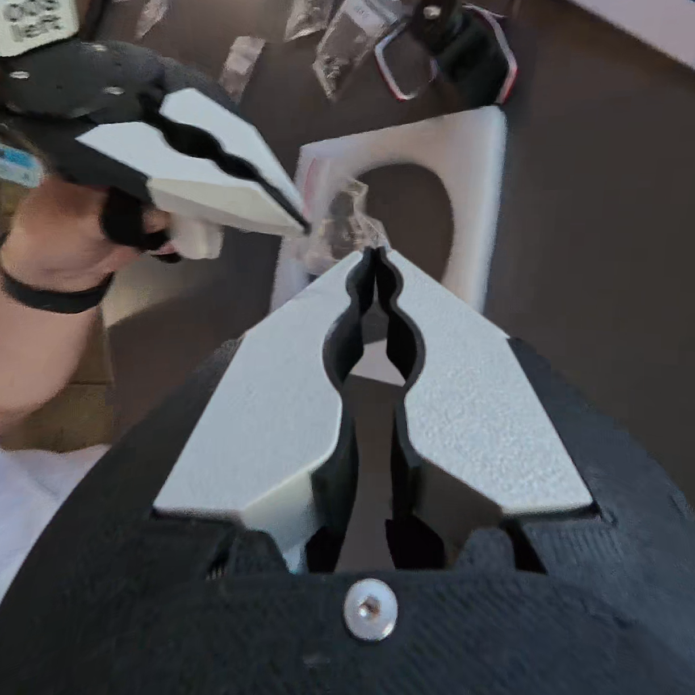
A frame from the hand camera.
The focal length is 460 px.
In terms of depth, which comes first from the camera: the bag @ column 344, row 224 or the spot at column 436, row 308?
The spot at column 436, row 308

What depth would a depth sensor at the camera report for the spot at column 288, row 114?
27.5 centimeters

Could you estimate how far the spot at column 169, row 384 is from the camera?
33.3 centimeters

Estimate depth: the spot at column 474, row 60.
15.4 centimeters

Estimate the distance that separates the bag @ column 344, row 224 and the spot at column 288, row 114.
10.7 centimeters

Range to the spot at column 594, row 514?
6.5 centimeters

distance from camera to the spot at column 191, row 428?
8.1 centimeters

